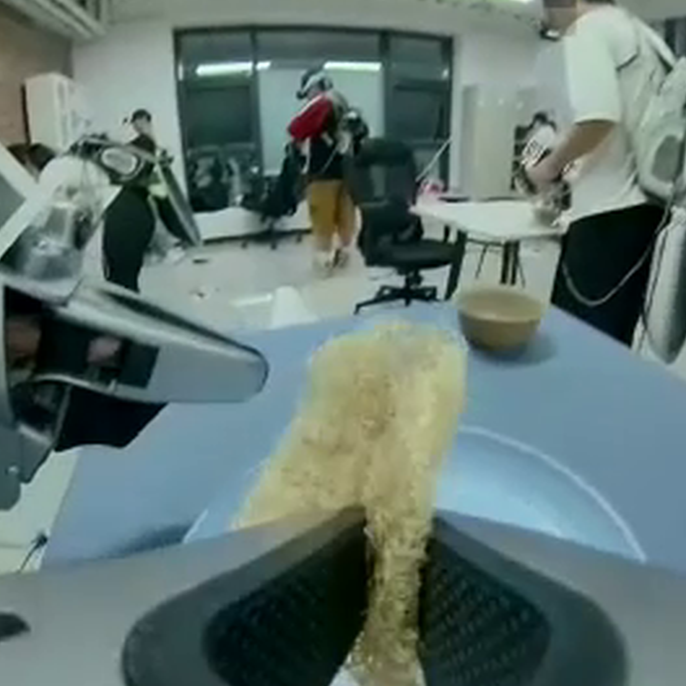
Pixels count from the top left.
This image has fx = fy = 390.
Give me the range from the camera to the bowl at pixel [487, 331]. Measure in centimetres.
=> 43.5 centimetres
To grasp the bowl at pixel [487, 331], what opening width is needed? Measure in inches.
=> 3.4 inches
